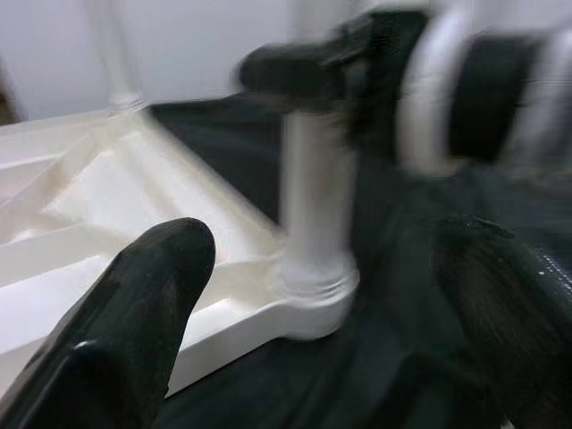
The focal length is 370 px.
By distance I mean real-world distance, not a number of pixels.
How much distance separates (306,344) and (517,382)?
0.706 feet

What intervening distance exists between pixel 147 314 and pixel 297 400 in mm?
205

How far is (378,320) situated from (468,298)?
0.220 meters

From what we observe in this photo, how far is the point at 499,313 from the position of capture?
0.230 ft

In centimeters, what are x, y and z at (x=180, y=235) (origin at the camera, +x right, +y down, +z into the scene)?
(-2.5, 0.5, 8.4)

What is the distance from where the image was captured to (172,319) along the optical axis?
0.074 metres

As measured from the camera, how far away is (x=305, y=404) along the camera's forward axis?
235mm

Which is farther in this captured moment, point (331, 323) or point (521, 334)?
point (331, 323)

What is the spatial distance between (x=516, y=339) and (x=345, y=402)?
19.9 centimetres

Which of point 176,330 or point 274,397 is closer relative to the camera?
point 176,330

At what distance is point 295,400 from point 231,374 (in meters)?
0.048

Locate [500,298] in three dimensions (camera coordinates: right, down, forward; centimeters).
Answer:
(4.1, 1.6, 7.0)

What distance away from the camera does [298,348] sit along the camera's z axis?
0.873 ft

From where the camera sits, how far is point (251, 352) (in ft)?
0.864

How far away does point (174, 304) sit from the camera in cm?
7.4

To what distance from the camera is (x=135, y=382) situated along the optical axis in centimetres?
6.1

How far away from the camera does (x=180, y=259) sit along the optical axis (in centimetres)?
7.8

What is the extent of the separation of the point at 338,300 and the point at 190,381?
4.57 inches

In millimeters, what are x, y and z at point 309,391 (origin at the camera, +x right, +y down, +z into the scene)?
(13, 119, 242)

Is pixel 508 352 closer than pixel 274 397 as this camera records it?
Yes

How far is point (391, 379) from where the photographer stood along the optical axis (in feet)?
0.827
